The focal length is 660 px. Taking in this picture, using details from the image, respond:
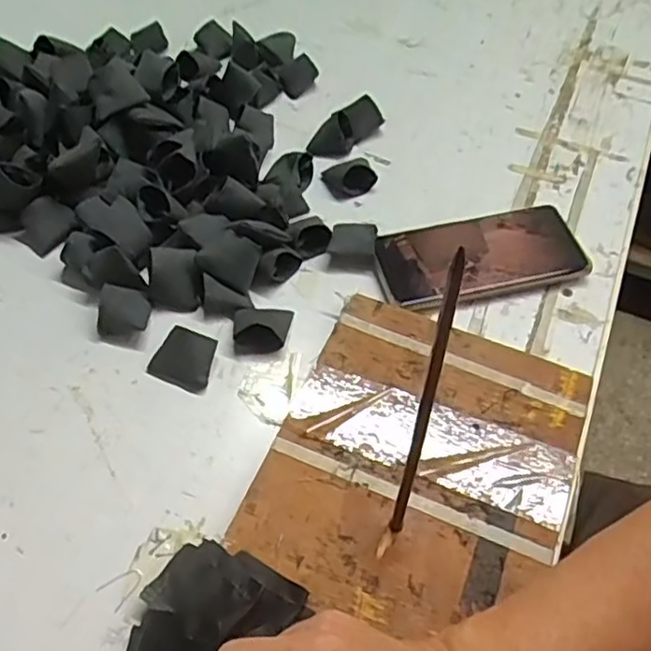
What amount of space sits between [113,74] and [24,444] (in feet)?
1.058

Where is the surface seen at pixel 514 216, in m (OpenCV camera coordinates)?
(0.153, -0.088, 0.540)

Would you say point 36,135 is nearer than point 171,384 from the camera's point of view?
No

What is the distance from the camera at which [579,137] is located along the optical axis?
629 millimetres

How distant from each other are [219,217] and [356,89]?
0.746 feet

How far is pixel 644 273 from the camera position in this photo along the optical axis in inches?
51.83

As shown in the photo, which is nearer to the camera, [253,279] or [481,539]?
[481,539]

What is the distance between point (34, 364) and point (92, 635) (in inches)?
7.57

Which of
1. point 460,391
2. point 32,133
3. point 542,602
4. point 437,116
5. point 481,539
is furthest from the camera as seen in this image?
point 437,116

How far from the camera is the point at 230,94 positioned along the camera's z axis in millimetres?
623

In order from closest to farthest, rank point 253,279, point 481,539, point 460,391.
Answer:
point 481,539 → point 460,391 → point 253,279

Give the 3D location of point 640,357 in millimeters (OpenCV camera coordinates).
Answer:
(652, 67, 1379)

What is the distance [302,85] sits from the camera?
656 millimetres

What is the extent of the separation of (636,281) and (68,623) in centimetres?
125.3

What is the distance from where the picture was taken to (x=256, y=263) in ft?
1.610

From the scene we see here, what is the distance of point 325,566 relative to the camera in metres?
0.372

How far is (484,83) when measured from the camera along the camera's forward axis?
65.1cm

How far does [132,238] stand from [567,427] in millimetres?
338

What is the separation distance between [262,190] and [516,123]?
0.868 feet

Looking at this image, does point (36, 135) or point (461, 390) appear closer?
point (461, 390)

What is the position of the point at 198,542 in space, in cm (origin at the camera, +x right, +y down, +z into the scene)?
(-7.2, 12.3, 37.3)

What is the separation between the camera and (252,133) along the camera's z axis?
1.955ft

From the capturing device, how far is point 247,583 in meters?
0.357
